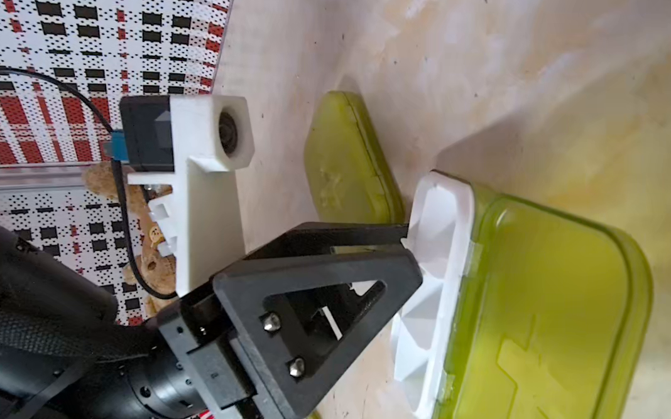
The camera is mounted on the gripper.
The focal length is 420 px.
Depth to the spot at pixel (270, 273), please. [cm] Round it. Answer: 18
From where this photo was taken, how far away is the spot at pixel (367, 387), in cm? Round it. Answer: 30
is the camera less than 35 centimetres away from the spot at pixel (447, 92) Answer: yes
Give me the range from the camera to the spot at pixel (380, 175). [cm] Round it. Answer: 25
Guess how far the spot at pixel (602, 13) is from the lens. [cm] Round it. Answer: 13
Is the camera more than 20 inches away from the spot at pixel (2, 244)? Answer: no
